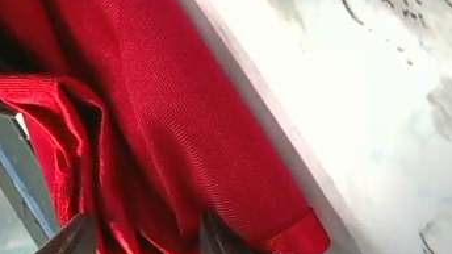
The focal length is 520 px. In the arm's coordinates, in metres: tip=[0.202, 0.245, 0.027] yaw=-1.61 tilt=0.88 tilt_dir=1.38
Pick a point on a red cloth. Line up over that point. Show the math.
Red cloth: at (149, 142)
Where the gripper would land: (148, 226)
Error right in the picture ~ 0.000 m
Error up in the picture ~ 0.032 m
Picture right, in the arm's axes = (cos(yaw), sin(yaw)) = (cos(-1.61), sin(-1.61)) = (-0.039, -0.999)
Picture up, in the arm's axes = (-sin(yaw), cos(yaw)) = (0.999, -0.039)
Move = error right * picture right + error up * picture up = 0.000 * (-0.039, -0.999) + 0.032 * (0.999, -0.039) = (0.032, -0.001) m
New position = tip + move = (0.202, 0.245) + (0.032, -0.001) = (0.234, 0.244) m
Distance to move = sqrt(0.032**2 + (-0.001)**2) = 0.032 m
Lined up before the move (within 0.02 m)? 0.032 >= 0.02, so no
